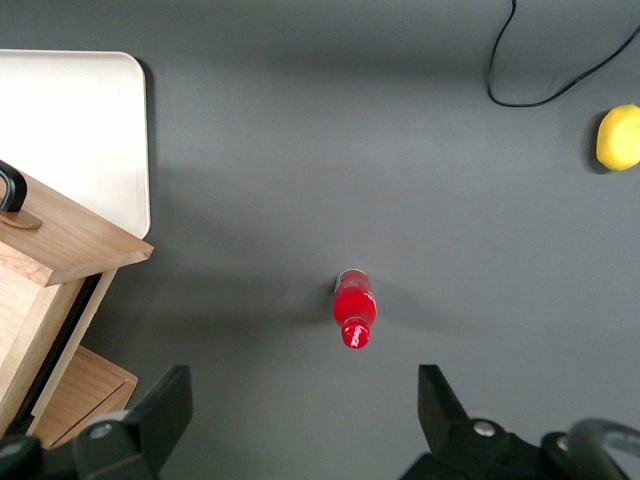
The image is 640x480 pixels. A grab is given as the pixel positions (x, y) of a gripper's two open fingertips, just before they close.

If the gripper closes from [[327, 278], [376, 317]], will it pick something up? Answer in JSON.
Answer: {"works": false, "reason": "slips"}

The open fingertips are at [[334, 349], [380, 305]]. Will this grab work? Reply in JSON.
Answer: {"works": true}

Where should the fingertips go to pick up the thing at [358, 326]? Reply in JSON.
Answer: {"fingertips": [[331, 321], [379, 317]]}

